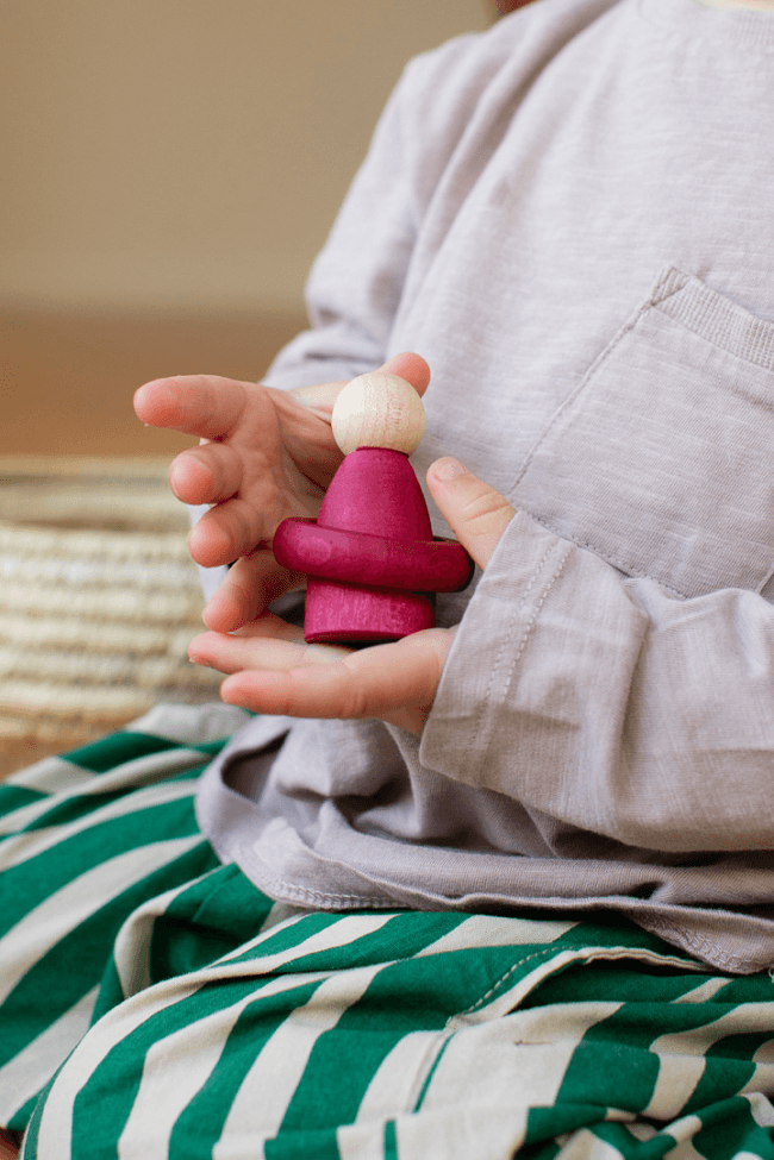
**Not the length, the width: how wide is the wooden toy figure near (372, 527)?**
around 0.043 m

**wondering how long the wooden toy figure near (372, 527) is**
around 0.064 m

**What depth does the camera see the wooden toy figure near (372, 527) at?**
around 0.297 m

